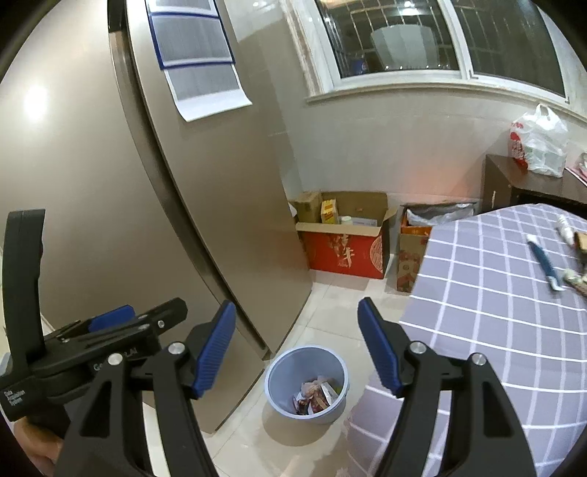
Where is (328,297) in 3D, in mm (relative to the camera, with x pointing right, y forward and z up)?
(176, 1170, -276)

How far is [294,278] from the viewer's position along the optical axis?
1051 millimetres

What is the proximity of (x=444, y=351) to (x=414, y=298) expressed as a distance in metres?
0.065

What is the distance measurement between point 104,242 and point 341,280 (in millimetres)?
1123

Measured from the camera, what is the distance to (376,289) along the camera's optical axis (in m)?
1.113

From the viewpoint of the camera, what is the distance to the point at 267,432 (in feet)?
2.077

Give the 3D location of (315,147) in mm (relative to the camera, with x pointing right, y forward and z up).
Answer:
(112, 1137, 526)

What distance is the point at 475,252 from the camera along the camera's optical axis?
21.2 centimetres

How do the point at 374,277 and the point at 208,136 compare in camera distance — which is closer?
the point at 208,136

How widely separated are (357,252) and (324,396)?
71.0 centimetres

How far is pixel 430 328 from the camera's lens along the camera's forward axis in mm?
163

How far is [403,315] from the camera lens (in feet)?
0.605

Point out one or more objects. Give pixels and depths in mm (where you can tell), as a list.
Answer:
- white plastic bag (539,145)
- lilac checked cloth (495,293)
- barred window (421,37)
- tall brown-grey refrigerator (206,205): 593 mm

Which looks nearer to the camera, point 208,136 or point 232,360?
point 208,136

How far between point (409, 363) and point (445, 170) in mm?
1100

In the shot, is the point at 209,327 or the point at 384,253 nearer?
the point at 209,327

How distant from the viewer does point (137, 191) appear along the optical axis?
0.414m

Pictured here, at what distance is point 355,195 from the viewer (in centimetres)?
118.0
